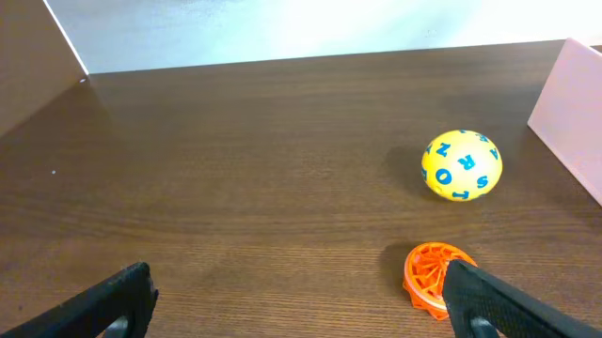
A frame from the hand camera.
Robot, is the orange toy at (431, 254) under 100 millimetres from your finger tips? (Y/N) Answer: N.
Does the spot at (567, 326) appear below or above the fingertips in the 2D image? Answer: In the 2D image, the spot at (567, 326) is below the fingertips.
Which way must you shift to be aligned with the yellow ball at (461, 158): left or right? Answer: In the photo, the yellow ball at (461, 158) is found to the right of the gripper.
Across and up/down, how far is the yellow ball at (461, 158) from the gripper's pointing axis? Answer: Aligning the claw with the yellow ball at (461, 158) in the tool frame takes 133 millimetres right and 31 millimetres down.
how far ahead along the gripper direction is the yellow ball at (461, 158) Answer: The approach-axis offset between the TCP and the yellow ball at (461, 158) is 162 millimetres.
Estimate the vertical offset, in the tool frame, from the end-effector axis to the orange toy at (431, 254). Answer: The up/down offset of the orange toy at (431, 254) from the tool axis, in the gripper frame, is 85 millimetres down.
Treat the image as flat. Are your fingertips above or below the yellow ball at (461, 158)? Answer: The fingertips appear below the yellow ball at (461, 158) in the image.
